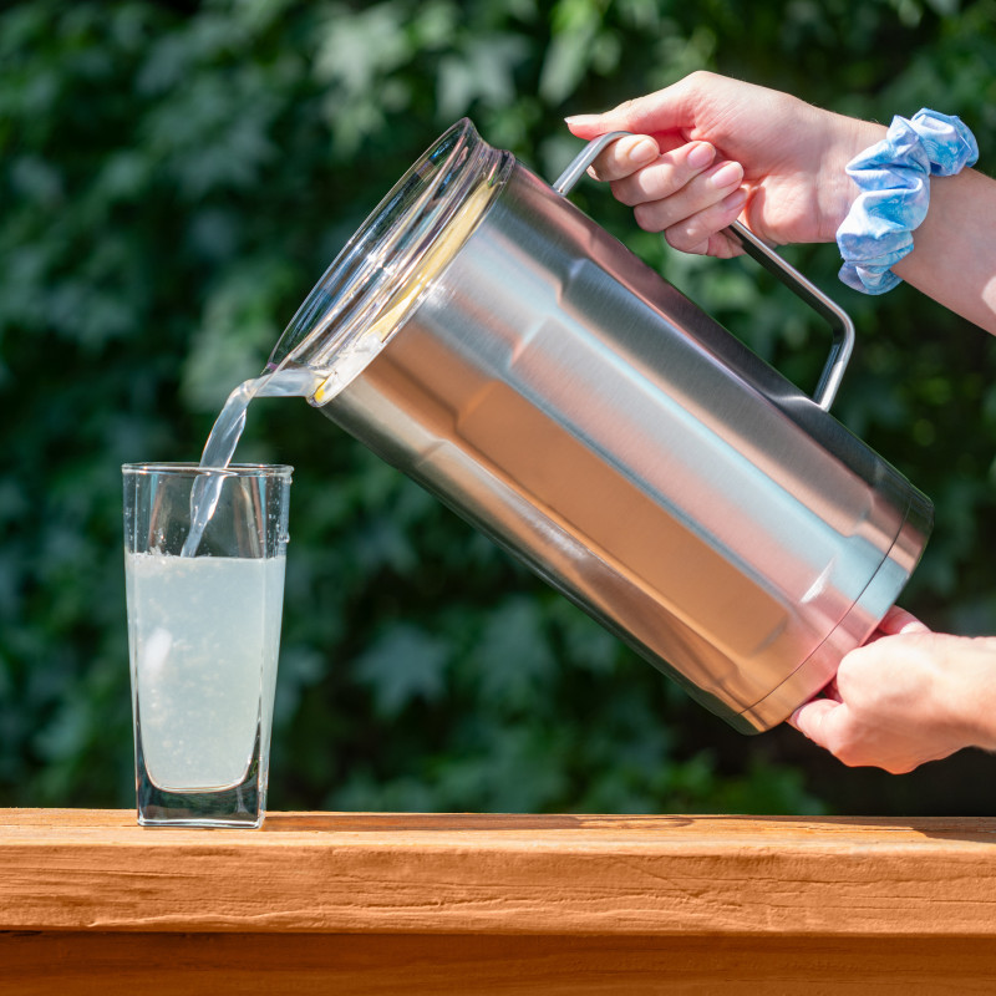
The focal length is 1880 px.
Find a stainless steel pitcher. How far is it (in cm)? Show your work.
Pixel: (609, 428)
Edge pixels: (360, 229), (868, 633)
Span in the image = sqrt((868 - 360)^2 + (633 - 229)^2) = 649 px
Physical span: about 28.2 cm
Depth = focal length * physical span / span in the image = 1880 * 28.2 / 649 = 81.7 cm
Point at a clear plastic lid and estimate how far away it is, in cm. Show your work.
Pixel: (394, 260)
Edge pixels: (311, 400), (486, 143)
Span in the image = sqrt((486 - 311)^2 + (400 - 143)^2) = 311 px
Physical span: about 13.4 cm
Depth = focal length * physical span / span in the image = 1880 * 13.4 / 311 = 81.0 cm
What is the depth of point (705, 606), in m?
0.826
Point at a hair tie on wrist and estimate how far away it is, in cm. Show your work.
Pixel: (898, 193)
Edge pixels: (848, 285), (941, 115)
Span in the image = sqrt((941 - 848)^2 + (285 - 115)^2) = 194 px
Physical span: about 9.4 cm
Depth = focal length * physical span / span in the image = 1880 * 9.4 / 194 = 91.1 cm
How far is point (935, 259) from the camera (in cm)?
92.6
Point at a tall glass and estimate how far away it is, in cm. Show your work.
Pixel: (204, 638)
Edge pixels: (199, 824), (207, 471)
Span in the image = sqrt((207 - 199)^2 + (824 - 471)^2) = 353 px
Physical span: about 14.8 cm
Depth = focal length * physical span / span in the image = 1880 * 14.8 / 353 = 78.8 cm
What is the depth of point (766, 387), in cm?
85.1
